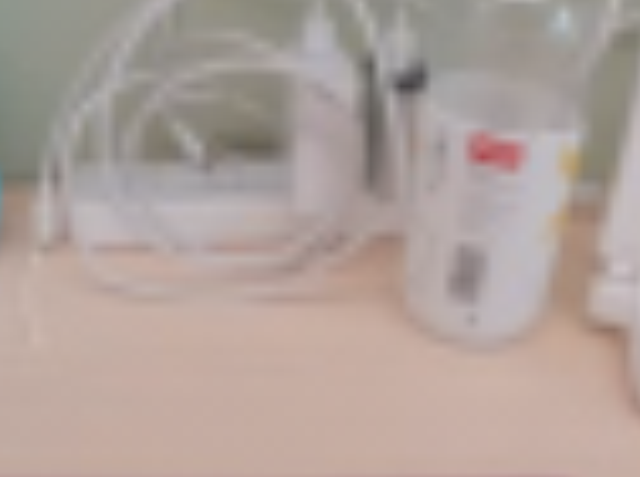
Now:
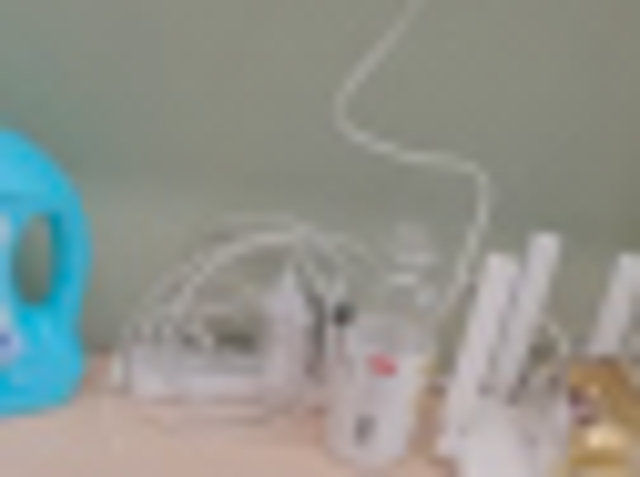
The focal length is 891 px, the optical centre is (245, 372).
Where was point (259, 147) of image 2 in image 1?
out of view
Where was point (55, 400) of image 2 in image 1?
out of view
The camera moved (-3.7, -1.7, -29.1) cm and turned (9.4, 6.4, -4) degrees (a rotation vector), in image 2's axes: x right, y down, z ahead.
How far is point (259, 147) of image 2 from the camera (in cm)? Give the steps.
Same point in image 1: out of view, so can't triangulate
Depth ≈ 69.1 cm
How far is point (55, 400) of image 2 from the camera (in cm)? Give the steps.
Same point in image 1: out of view, so can't triangulate
Depth ≈ 68.3 cm
